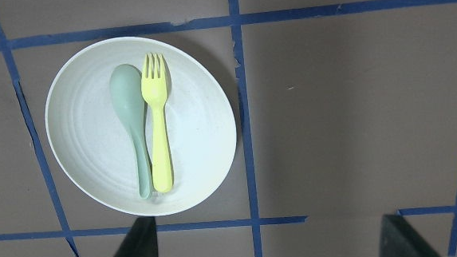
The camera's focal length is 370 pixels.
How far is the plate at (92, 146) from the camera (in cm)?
38.4
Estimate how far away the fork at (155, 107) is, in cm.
41.0
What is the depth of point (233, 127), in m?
0.386
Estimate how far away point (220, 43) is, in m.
0.374
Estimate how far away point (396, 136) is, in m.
0.405
